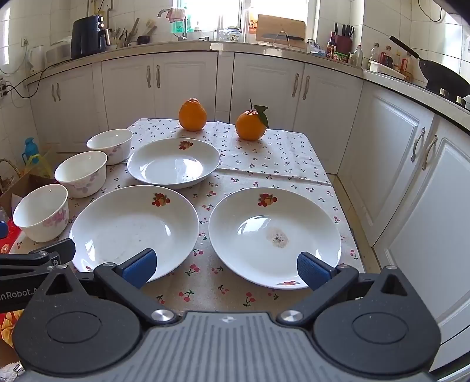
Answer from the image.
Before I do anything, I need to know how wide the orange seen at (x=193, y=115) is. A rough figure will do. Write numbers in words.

Seventy-six millimetres.

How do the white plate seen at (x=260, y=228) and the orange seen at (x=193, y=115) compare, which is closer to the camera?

The white plate.

